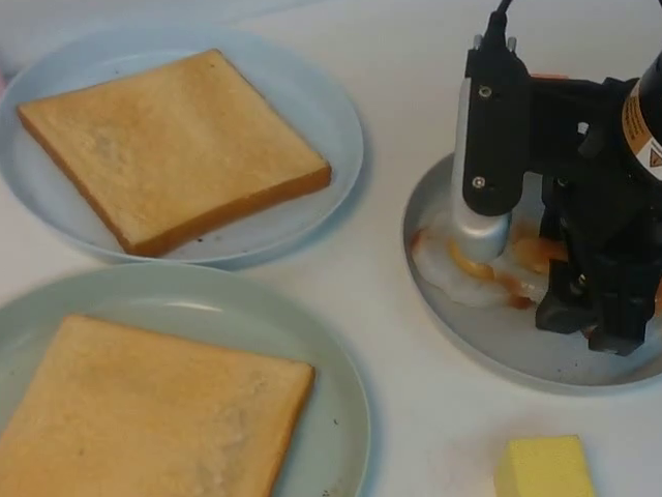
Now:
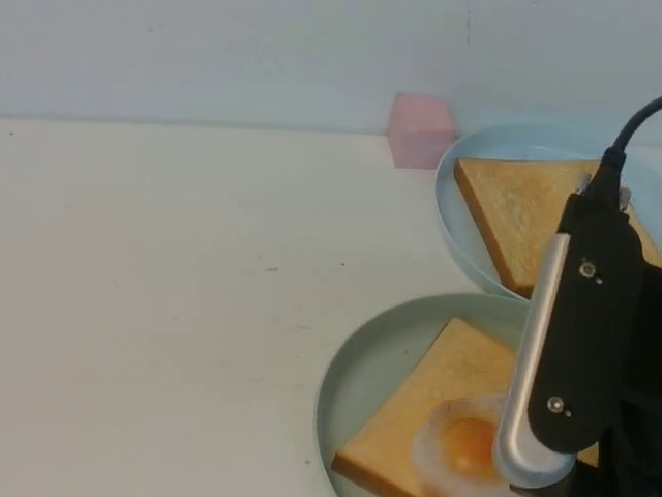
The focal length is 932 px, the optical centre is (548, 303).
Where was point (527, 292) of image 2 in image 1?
[151, 245]
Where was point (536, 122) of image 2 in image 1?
[114, 27]
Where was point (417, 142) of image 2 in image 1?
out of view
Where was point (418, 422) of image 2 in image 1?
[34, 463]
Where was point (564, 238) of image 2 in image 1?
moved
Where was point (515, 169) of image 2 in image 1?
[98, 95]
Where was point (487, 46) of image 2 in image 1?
out of view
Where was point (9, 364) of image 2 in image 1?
out of view
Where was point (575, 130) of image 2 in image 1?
[168, 24]
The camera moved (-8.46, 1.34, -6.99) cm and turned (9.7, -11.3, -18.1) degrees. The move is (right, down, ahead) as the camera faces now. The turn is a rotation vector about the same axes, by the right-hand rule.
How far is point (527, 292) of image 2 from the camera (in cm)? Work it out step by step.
Same point in image 1: (151, 245)
Lens distortion: small
With the camera's turn undone = (151, 245) rotated by (-9.7, 11.3, 18.1) degrees = (364, 315)
Parallax in x = 364 - 527 = -163 px
Pixels from centre = 364 - 548 = -184 px
Depth = (focal length * move right - pixels from centre * move ahead) / parallax = (932 * (-8.46) - (-184) * (-6.99)) / (-163) = (-7884.72 - 1286.16) / (-163) = -9170.88 / (-163) = 56.3 cm
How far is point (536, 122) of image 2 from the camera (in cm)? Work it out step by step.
Same point in image 1: (114, 27)
Lens distortion: small
With the camera's turn undone = (114, 27) rotated by (-9.7, 11.3, 18.1) degrees = (403, 120)
Parallax in x = 403 - 536 = -133 px
Pixels from centre = 403 - 548 = -145 px
Depth = (focal length * move right - pixels from centre * move ahead) / parallax = (932 * (-8.46) - (-145) * (-6.99)) / (-133) = (-7884.72 - 1013.55) / (-133) = -8898.27 / (-133) = 66.9 cm
